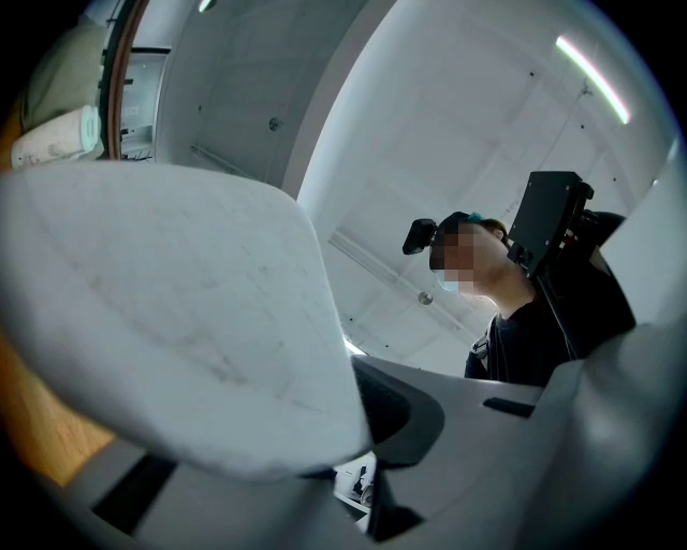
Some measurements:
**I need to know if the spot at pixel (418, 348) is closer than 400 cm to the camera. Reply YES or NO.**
YES.

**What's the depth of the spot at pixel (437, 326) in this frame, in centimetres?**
Maybe 251.8 cm.

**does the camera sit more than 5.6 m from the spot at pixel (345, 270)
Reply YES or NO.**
NO.

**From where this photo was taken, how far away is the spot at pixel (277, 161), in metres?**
That's 1.765 m.

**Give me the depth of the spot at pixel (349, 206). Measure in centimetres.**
229.0 cm.

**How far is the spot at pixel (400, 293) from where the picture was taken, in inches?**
99.9 in, roughly.

